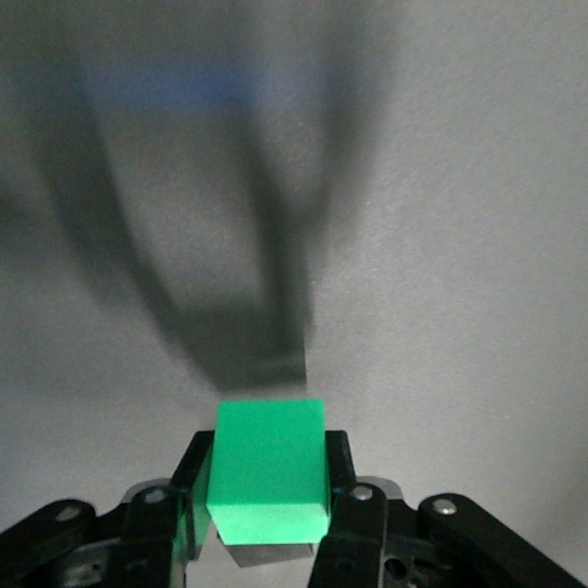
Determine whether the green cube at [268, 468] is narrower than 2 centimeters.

nope

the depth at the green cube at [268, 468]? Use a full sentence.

The distance from the camera to the green cube at [268, 468] is 13.9 centimeters.

